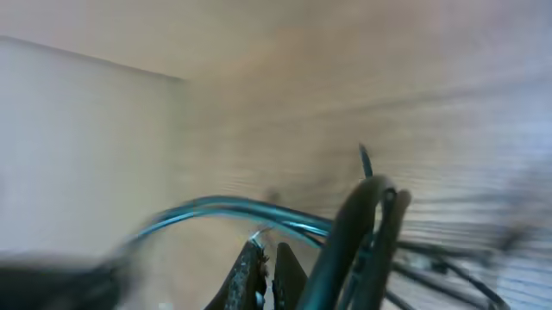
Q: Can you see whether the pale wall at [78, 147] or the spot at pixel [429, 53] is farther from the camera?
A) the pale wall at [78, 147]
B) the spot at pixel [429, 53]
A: A
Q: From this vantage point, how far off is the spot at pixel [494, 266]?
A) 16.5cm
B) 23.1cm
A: B
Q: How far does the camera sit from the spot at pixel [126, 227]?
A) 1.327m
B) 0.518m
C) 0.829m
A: C
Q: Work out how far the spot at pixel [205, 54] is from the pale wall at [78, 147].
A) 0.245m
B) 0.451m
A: B
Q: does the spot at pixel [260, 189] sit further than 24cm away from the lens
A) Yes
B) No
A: A
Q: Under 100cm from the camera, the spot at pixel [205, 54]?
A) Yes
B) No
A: A
